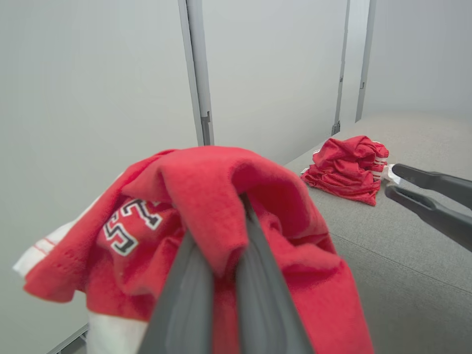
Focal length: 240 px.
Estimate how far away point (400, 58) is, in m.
1.133
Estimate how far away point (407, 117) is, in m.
1.011
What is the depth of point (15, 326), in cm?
48.8
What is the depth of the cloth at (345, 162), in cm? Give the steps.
True span ≈ 12.8 cm
Edges: (336, 195), (352, 137)
Span in the image = √((352 − 336)² + (195 − 137)²) = 60 px
Depth = focal length × true span ÷ span in the image = 240 × 12.8 ÷ 60 = 51.2 cm
